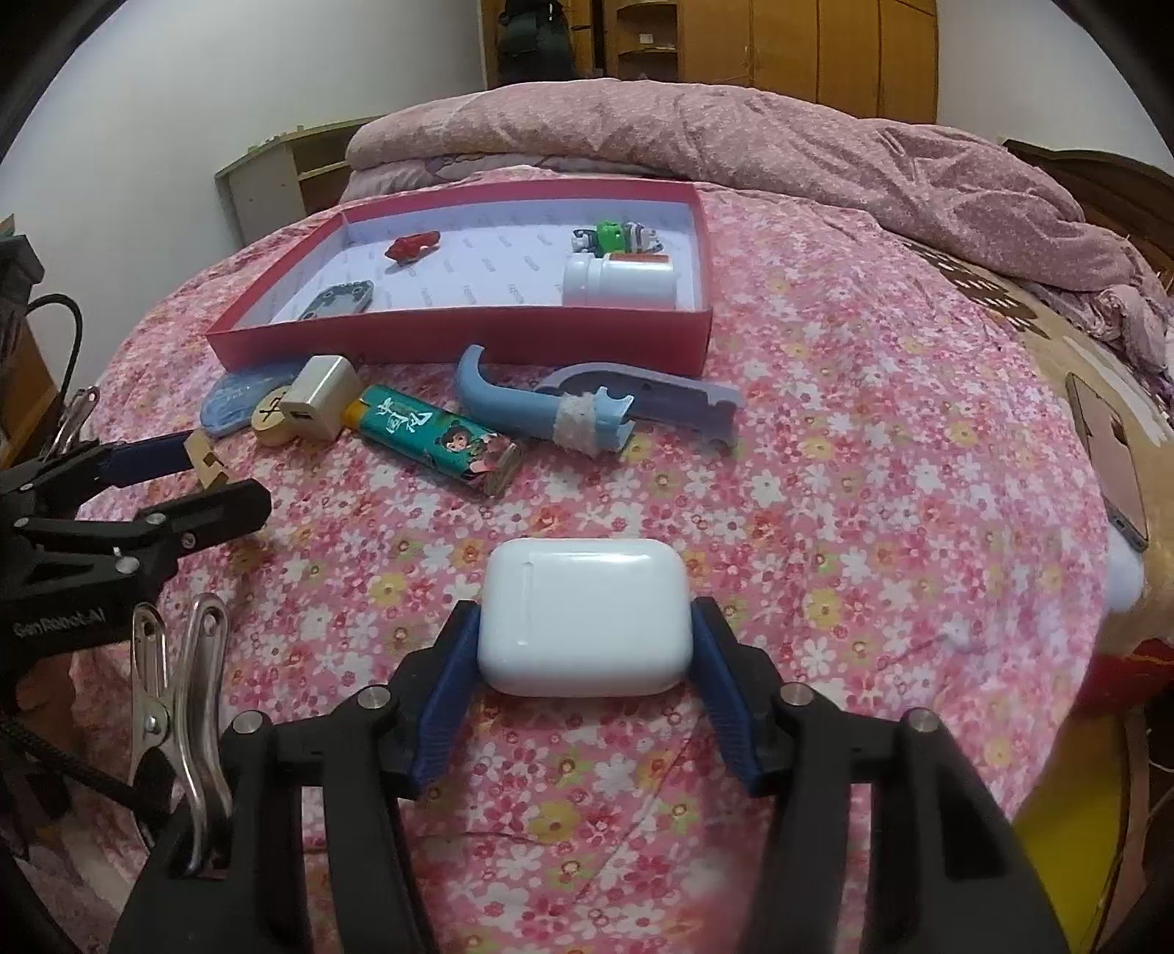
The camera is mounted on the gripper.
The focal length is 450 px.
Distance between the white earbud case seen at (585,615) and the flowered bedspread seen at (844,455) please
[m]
0.112 m
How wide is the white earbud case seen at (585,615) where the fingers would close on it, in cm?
5.2 cm
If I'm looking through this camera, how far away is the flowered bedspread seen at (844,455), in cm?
14.7 cm
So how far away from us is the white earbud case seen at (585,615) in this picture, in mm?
106 mm
